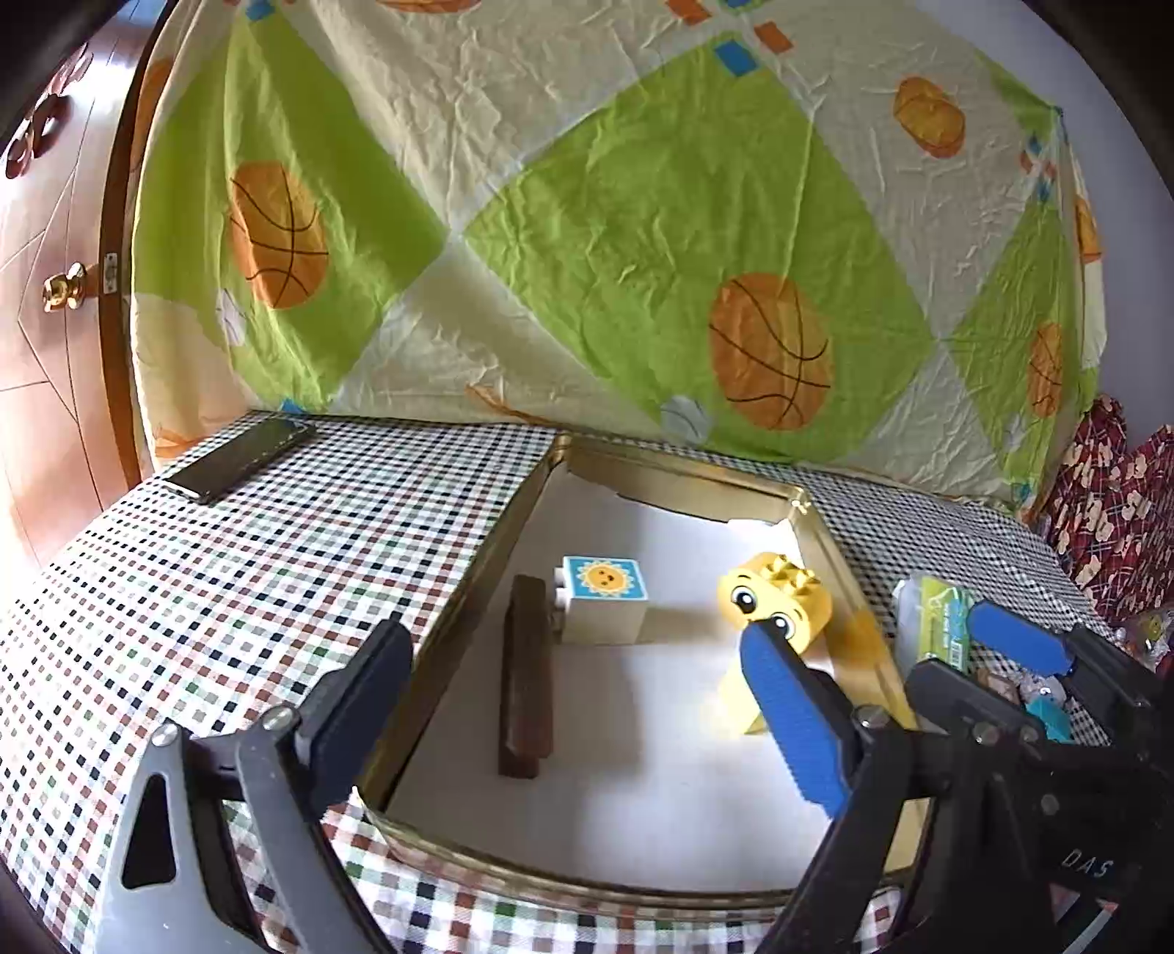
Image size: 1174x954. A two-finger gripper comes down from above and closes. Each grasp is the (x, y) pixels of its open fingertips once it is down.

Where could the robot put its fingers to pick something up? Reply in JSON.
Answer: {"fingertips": [[475, 675], [571, 683]]}

